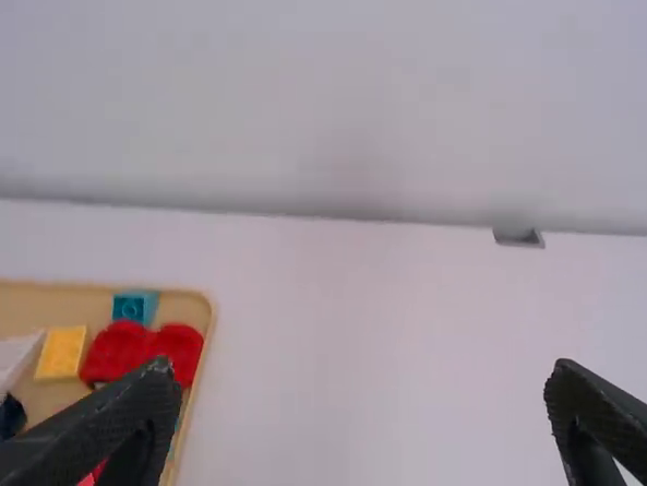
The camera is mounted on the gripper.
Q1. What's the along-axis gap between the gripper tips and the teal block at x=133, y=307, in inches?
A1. 10.4 in.

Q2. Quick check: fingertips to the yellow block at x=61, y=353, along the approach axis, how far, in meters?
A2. 0.219 m.

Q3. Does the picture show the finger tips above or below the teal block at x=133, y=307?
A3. Below.

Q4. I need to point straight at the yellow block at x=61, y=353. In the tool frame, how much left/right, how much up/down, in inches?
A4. Left by 10.5 in, down by 7.6 in.

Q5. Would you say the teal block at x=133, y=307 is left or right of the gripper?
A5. Left.

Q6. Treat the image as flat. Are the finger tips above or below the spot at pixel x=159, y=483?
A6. Above.

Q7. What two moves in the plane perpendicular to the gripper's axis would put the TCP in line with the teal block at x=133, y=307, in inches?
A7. Left by 8.6 in, down by 7.0 in.

